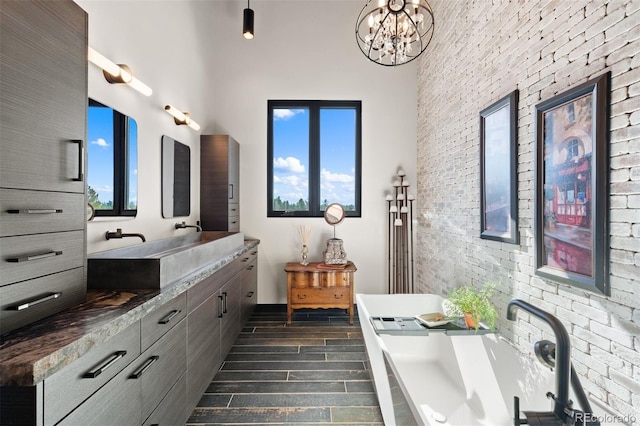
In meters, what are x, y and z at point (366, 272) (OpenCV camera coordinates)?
(0.62, 0.79, 3.97)

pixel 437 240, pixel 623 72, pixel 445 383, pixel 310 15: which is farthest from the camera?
pixel 310 15

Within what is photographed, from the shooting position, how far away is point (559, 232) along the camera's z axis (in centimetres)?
157

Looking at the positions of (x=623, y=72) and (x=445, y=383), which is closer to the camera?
(x=623, y=72)

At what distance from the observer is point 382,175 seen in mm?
3949

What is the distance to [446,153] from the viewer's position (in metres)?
3.05

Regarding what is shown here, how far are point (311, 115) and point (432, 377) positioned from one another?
3.25 metres

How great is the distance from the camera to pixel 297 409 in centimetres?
202

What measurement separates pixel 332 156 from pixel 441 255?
1871mm

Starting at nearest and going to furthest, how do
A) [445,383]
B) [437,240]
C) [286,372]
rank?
[445,383] → [286,372] → [437,240]

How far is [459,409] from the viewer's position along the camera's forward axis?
1685 millimetres

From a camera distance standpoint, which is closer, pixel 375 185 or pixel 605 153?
pixel 605 153

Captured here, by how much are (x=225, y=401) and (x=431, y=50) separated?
3.96 metres

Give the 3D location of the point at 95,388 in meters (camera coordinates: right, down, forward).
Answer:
(-0.77, 0.60, 1.03)

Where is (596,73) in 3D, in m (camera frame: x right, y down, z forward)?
(1.24, -0.63, 1.34)

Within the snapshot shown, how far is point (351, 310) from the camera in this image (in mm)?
3453

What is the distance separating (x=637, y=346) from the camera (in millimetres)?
1176

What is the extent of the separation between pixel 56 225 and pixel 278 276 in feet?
9.75

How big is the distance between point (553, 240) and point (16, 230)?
234 centimetres

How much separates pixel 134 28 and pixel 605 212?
124 inches

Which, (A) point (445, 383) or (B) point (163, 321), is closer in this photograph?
(B) point (163, 321)

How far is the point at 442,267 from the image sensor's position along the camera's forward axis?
313 centimetres

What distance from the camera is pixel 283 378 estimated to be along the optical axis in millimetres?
2367
